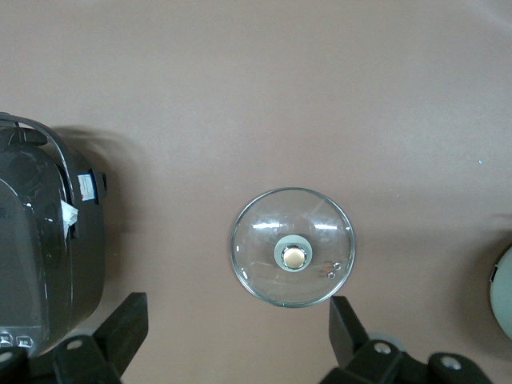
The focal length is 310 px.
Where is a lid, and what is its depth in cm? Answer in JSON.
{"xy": [294, 247], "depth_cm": 55.6}
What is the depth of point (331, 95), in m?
0.575
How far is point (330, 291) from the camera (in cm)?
60.8
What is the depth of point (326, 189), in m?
0.594
